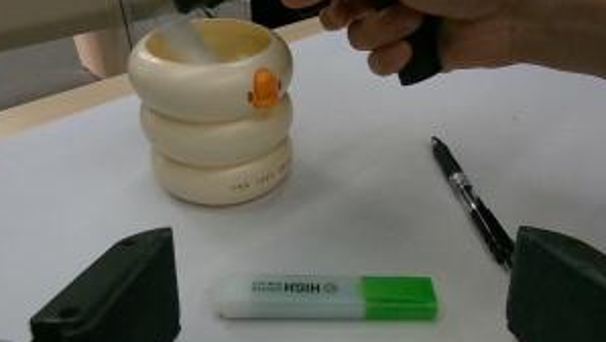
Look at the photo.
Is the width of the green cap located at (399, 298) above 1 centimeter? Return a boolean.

true

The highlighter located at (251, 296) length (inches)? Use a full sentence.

At its longest, the highlighter located at (251, 296) measures roughly 4.7 inches.

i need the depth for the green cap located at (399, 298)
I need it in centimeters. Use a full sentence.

The camera sees the green cap located at (399, 298) at a depth of 23.5 centimeters.

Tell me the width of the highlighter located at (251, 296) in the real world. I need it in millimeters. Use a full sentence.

To grasp the highlighter located at (251, 296), the gripper must open about 23 millimeters.

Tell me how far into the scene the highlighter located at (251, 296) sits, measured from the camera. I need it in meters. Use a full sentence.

From the lens, the highlighter located at (251, 296) is about 0.234 meters away.

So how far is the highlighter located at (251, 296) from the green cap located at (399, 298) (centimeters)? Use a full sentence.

Between the highlighter located at (251, 296) and the green cap located at (399, 298), the distance is 7.9 centimeters.

